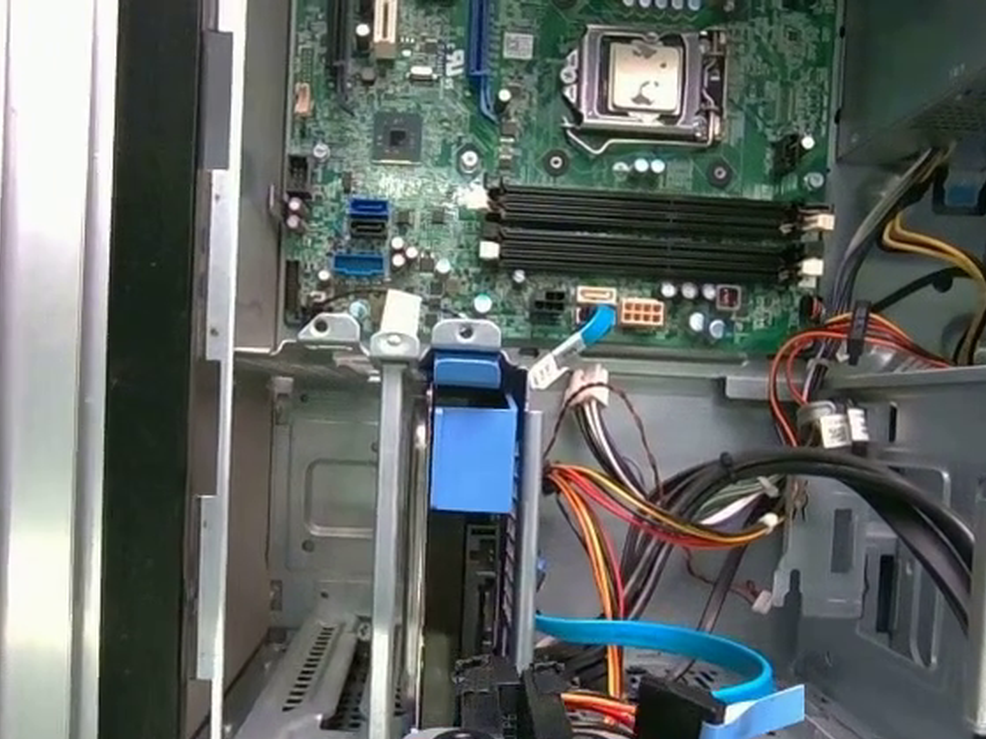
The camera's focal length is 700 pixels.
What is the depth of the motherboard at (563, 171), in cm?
32.0
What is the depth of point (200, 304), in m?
0.163
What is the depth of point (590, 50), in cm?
31.3
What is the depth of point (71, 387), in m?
0.332
